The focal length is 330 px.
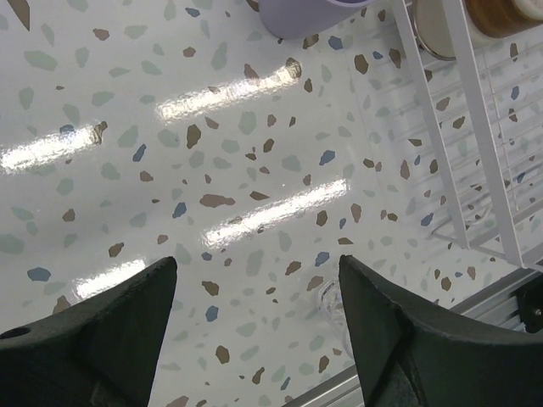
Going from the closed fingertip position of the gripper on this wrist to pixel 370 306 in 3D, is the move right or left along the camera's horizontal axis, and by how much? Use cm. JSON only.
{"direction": "right", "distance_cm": 3.7}

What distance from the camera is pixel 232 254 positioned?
310 mm

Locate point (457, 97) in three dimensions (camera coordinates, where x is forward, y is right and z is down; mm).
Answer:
(362, 200, -121)

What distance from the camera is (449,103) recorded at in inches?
14.15

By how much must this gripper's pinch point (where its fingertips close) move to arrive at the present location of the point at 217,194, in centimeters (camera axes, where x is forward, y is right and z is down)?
(14.9, -4.5, -3.5)

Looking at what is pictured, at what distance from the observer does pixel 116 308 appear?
0.295ft

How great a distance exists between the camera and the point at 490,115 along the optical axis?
1.250 feet

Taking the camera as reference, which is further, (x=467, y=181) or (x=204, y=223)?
(x=467, y=181)

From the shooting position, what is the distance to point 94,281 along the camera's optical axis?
0.276 m

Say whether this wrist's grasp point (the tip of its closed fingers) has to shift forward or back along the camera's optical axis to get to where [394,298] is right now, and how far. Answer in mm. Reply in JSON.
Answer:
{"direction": "back", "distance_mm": 56}

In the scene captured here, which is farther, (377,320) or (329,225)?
(329,225)

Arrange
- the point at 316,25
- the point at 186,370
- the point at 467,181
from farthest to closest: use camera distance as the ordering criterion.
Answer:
1. the point at 467,181
2. the point at 186,370
3. the point at 316,25

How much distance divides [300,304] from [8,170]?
0.908 ft

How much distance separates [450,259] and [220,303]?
0.275 metres

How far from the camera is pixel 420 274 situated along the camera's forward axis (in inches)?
15.09

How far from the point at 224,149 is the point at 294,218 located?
9.4 cm

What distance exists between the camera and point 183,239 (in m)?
0.294

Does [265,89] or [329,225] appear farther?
[329,225]

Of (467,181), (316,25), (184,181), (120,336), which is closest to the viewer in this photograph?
(120,336)

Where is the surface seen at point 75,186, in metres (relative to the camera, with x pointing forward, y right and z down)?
(0.261, -0.161, -0.016)

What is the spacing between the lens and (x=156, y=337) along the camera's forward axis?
119 millimetres

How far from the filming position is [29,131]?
0.246 metres

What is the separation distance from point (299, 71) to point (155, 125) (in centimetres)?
13.8

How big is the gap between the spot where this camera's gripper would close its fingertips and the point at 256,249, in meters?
0.169

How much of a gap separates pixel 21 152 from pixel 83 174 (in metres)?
0.044

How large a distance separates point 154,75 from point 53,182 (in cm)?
11.7

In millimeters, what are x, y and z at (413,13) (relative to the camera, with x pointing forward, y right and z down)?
(278, 116, -164)
